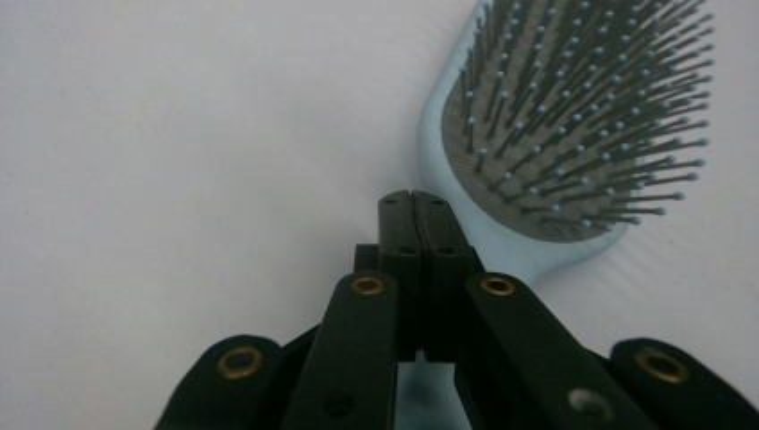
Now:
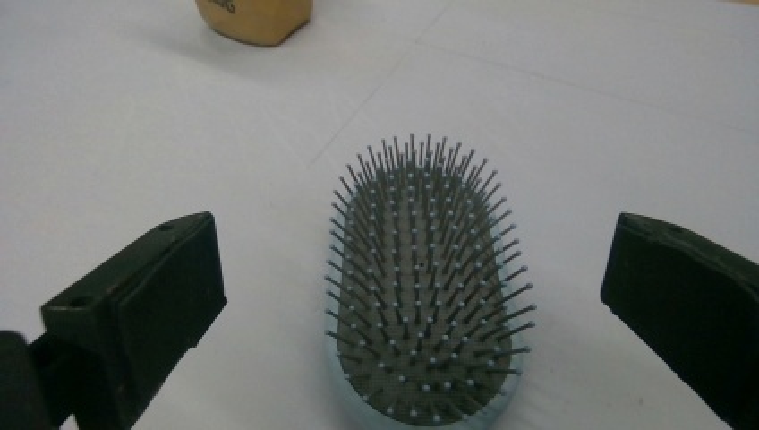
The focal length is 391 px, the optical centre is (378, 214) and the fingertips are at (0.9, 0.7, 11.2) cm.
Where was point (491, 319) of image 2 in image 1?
[635, 151]
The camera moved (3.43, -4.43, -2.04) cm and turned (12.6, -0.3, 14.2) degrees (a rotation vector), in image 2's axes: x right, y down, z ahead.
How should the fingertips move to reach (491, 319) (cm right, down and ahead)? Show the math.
Match in image 1: (635, 151)
Lens distortion: small
Without the rotation = (635, 151) rotated by (-12.6, 0.3, -14.2) degrees = (618, 177)
Parallax in y = 177 - 319 = -142 px
Pixels from centre = 177 - 214 = -37 px
Depth = (focal length × move down - pixels from centre × move ahead) / parallax = (391 × (-4.43) - (-37) × (-2.04)) / (-142) = (-1732.13 - 75.48) / (-142) = -1807.61 / (-142) = 12.7 cm
Right of the camera = (x - centre x) × depth / focal length = (491 - 378) × 12.7 / 391 = 3.7 cm
Down from the camera = (y - centre y) × depth / focal length = (319 - 214) × 12.7 / 391 = 3.4 cm
From the fingertips = (right, down, depth) - fingertips = (3.7, 3.4, 12.7) - (0.9, 0.7, 11.2) = (2.8, 2.7, 1.5) cm
Between the fingers? no
